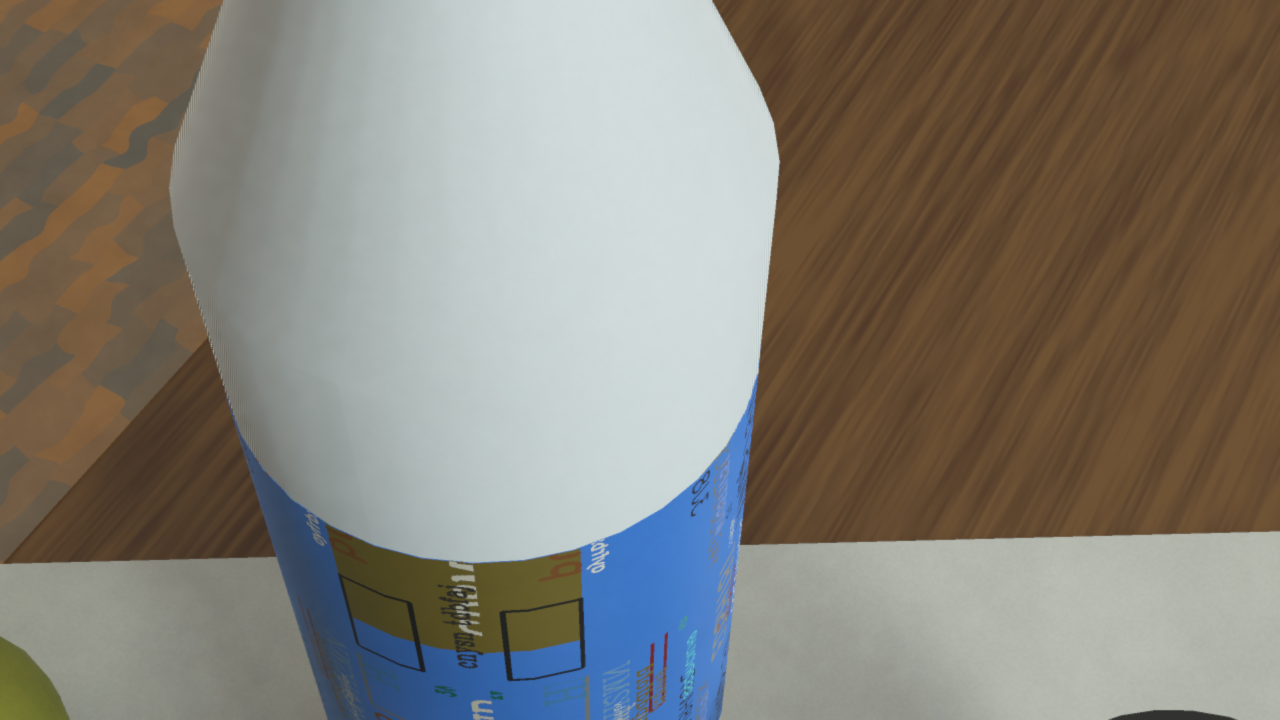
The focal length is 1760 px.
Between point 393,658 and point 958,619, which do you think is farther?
point 958,619

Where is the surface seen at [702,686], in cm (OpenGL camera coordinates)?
(1.1, -5.5, -29.7)

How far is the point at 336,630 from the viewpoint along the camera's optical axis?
0.855 ft

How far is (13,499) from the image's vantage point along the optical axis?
1.504m

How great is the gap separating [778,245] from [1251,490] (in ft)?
0.428

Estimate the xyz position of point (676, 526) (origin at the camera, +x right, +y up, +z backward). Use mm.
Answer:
(5, -23, -240)

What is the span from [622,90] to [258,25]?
39mm

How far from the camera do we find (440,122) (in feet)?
0.595

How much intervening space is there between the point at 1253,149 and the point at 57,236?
4.596 feet

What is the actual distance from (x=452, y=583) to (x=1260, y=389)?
0.266 metres

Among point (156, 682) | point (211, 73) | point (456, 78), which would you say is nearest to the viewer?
point (456, 78)

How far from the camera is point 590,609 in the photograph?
244 millimetres

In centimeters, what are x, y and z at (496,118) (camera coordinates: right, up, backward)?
(-1.5, 2.5, -18.2)

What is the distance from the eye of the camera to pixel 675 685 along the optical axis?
282 millimetres

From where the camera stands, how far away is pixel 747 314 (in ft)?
0.723

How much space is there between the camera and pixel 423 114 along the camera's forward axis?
0.594 ft

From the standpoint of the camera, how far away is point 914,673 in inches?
15.11

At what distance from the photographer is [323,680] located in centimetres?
29.1

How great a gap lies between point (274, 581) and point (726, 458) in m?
0.184

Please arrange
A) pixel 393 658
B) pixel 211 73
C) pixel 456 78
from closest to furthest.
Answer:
pixel 456 78, pixel 211 73, pixel 393 658

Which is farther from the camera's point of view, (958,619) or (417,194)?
(958,619)

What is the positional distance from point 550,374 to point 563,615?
5.5 cm

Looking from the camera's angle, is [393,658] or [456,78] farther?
[393,658]
